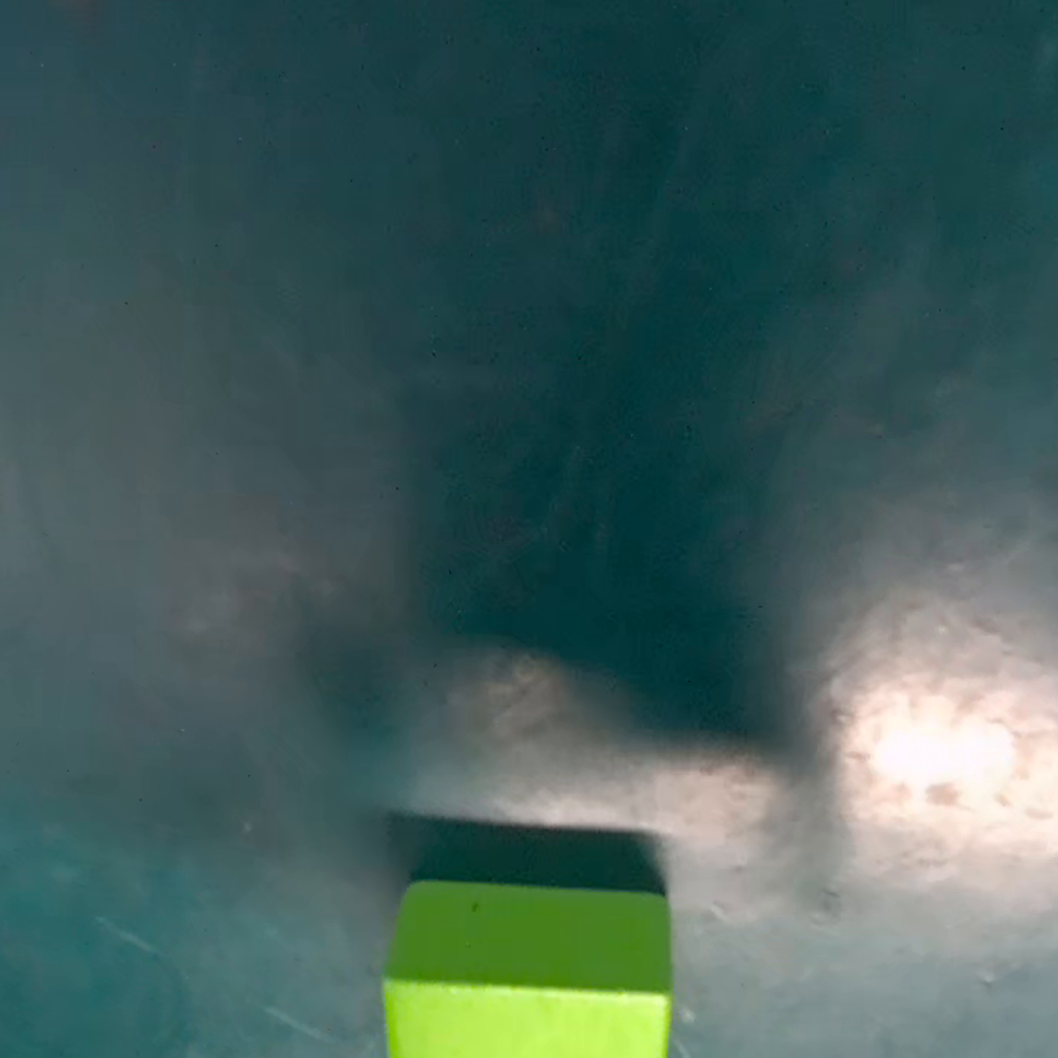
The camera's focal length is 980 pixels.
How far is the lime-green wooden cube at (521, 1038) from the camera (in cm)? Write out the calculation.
Physical size ≈ 2.9 cm
Edges: (388, 1032), (668, 1045)
Apparent size = √((668 − 388)² + (1045 − 1032)²) = 280 px
Distance = focal length × physical size / apparent size = 980 × 2.9 / 280 = 10.2 cm
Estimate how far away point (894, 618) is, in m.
0.097
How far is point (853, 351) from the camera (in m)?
0.085
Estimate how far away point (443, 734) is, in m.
0.103
